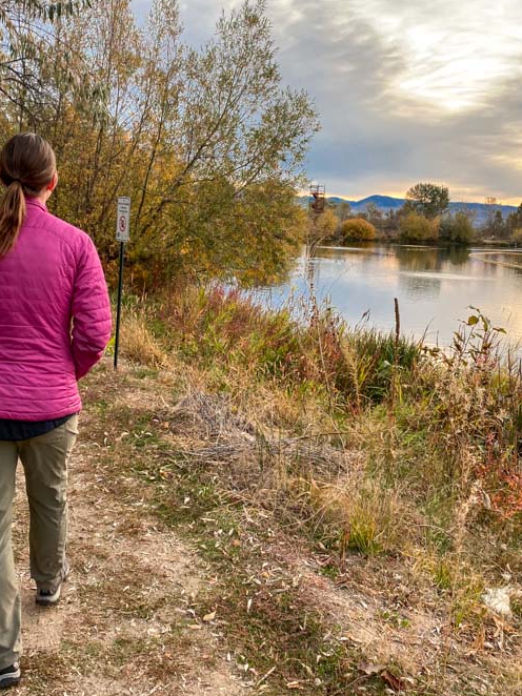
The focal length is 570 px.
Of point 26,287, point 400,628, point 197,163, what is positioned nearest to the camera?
point 26,287

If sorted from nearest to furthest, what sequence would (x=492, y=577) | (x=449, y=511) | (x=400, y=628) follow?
(x=400, y=628) < (x=492, y=577) < (x=449, y=511)

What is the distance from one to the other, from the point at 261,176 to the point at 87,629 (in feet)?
39.9

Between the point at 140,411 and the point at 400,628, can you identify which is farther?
the point at 140,411

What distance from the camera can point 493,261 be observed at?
44.4m

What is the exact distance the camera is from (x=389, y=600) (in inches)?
121

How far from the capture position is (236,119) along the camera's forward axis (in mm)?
12767

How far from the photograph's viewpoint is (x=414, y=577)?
323 centimetres

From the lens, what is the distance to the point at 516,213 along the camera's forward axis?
237ft

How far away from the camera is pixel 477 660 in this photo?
2692 millimetres

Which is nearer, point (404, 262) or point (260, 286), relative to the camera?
point (260, 286)

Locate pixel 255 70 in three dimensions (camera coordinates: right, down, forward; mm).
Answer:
(-135, -6347, 12658)

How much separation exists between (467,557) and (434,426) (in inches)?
92.9

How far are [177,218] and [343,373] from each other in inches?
271

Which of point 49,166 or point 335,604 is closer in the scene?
point 49,166

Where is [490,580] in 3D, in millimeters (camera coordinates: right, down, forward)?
(1360, 1377, 3571)

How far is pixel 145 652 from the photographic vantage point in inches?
101

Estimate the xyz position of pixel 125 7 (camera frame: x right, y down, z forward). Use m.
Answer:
(-2.69, -6.80, 10.82)

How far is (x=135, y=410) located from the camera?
559cm

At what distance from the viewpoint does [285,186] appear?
13.6m

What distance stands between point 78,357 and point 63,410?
22 cm

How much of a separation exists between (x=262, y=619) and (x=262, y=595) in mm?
177

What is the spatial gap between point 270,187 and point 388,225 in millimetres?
67554
